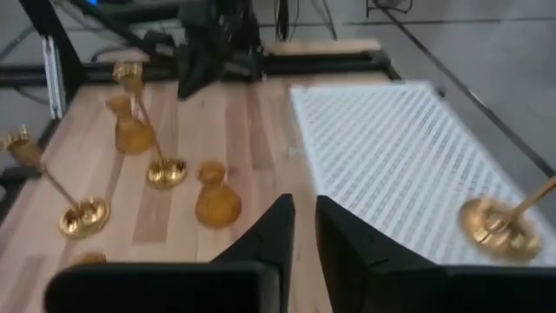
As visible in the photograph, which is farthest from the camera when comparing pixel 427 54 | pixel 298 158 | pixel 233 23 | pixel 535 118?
pixel 427 54

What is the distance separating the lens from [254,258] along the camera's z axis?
0.199ft

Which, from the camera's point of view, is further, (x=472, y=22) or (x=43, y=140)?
(x=472, y=22)

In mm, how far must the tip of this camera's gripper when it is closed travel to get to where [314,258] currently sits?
302

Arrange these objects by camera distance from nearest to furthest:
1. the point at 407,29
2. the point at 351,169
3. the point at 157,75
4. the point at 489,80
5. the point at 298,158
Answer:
the point at 351,169
the point at 298,158
the point at 157,75
the point at 489,80
the point at 407,29

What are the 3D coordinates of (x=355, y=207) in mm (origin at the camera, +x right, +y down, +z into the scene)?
(76, 48, 281)

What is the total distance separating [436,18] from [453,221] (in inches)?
140.87

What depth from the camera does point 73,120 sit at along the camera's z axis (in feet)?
1.795

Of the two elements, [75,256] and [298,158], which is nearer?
[75,256]

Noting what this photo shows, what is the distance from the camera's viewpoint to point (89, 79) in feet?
2.039

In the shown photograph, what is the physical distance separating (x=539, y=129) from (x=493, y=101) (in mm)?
337

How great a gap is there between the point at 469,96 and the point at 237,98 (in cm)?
219.4

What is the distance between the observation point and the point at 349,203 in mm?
284

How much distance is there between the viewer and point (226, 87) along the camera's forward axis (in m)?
0.644

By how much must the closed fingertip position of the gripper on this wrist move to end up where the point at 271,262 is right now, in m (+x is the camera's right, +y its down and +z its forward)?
(-0.012, 0.003, -0.050)

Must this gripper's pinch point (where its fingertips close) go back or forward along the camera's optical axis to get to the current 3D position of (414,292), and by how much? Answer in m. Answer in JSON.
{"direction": "back", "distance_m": 0.067}

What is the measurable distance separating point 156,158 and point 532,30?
3.992 m

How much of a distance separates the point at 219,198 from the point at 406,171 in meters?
0.240

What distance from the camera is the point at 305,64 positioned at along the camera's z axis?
698 millimetres

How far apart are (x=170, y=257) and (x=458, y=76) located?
2.632 meters

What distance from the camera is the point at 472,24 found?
3008mm

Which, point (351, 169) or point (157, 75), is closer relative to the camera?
point (351, 169)

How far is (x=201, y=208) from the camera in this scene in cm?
40.5

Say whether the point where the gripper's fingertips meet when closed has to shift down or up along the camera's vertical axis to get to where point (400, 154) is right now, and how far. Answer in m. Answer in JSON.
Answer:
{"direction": "up", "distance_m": 0.024}

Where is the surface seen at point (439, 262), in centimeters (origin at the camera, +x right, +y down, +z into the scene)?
(14.1, 9.1, 24.6)

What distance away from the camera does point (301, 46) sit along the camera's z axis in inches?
30.58

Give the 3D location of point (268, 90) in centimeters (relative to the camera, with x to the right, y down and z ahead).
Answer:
(-2.4, -15.4, 64.3)
